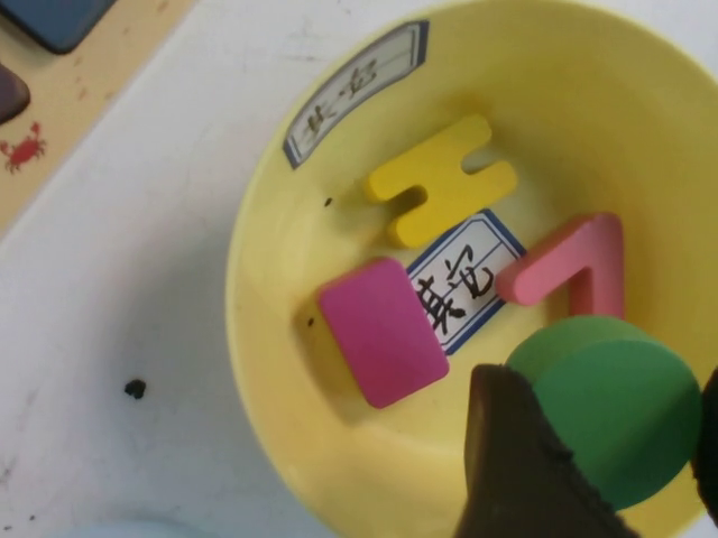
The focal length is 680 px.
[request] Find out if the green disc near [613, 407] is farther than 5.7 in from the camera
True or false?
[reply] false
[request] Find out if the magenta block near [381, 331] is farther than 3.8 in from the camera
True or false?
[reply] true
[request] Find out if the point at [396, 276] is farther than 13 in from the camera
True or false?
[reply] false
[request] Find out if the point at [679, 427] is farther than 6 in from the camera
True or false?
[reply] false
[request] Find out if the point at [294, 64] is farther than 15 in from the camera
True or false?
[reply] false
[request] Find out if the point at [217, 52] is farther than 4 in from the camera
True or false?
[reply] true
